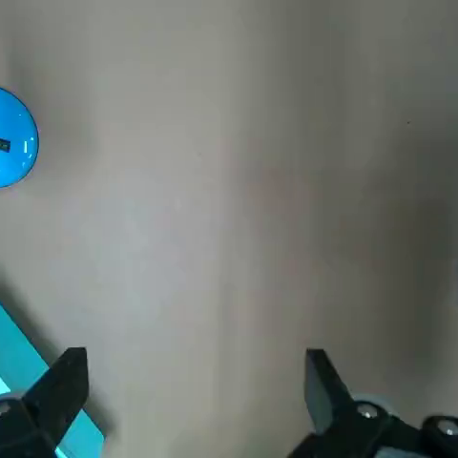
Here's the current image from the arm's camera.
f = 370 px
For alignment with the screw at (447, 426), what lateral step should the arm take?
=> 65 mm right
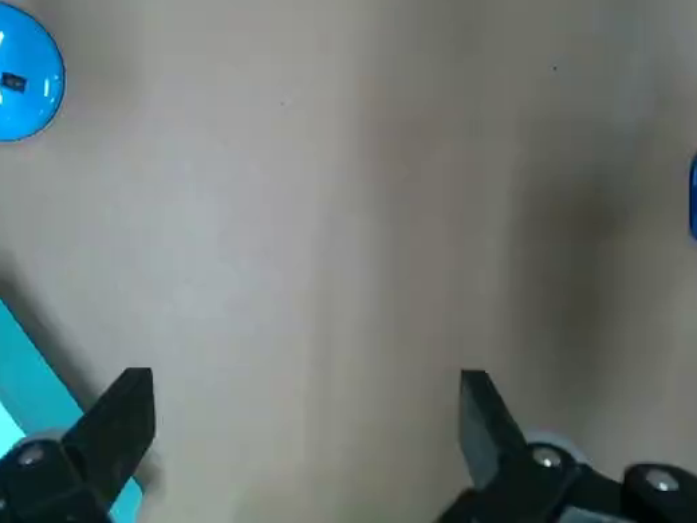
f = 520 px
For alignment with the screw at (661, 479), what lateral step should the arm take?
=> 65 mm right
